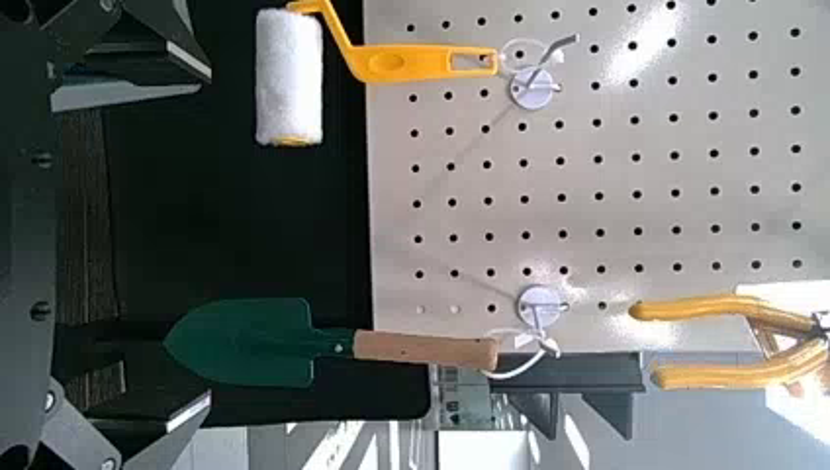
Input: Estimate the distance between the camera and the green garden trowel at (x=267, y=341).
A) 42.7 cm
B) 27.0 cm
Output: B
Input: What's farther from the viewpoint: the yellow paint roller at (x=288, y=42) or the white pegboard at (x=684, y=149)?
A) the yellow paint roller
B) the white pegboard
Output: B
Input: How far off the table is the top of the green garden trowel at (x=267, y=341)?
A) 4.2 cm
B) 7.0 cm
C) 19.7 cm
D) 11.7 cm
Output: D
